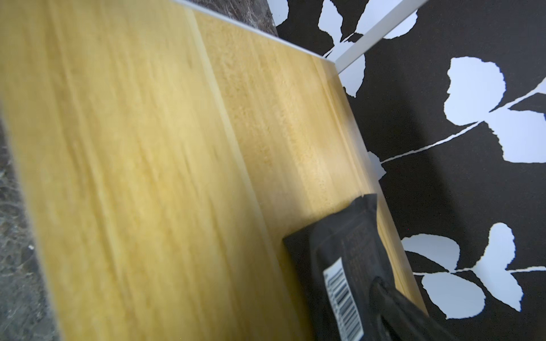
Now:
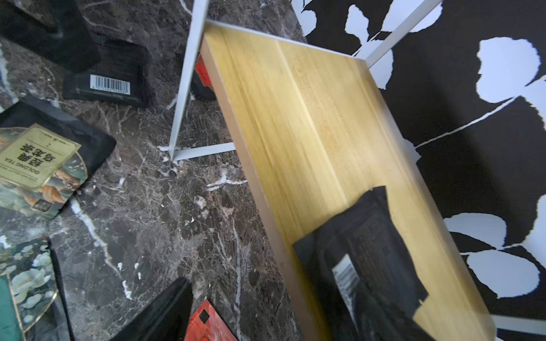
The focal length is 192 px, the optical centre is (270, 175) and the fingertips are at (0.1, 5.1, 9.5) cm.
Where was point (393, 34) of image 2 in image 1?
[365, 37]
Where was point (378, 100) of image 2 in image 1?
[345, 115]
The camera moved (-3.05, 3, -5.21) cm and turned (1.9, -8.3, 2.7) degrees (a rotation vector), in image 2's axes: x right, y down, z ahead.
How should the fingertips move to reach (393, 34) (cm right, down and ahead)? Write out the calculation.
In image 1: (365, 37)
Lens distortion: small
Without the rotation = (365, 37) rotated by (-1.9, 8.3, -2.7) degrees = (392, 30)
Disparity in y = 30 - 34 = -4 px, too small to triangulate
Estimated depth ≈ 19.9 cm
Right of the camera ≈ 12.8 cm
Down from the camera ≈ -13.7 cm
From the fingertips = (right, down, depth) - fingertips = (12.8, -13.7, 19.9) - (0.1, 5.1, 9.5) = (12.7, -18.8, 10.4) cm
Would closing now pinch that exact spot? no
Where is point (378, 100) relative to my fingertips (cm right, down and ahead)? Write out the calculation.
In image 1: (345, 115)
Lens distortion: small, but non-square pixels can throw off triangulation
Estimated depth ≈ 20.8 cm
Right of the camera ≈ 11.7 cm
Down from the camera ≈ -7.6 cm
From the fingertips = (right, down, depth) - fingertips = (11.7, -7.6, 20.8) - (0.1, 5.1, 9.5) = (11.6, -12.7, 11.3) cm
Would closing now pinch that exact spot? no
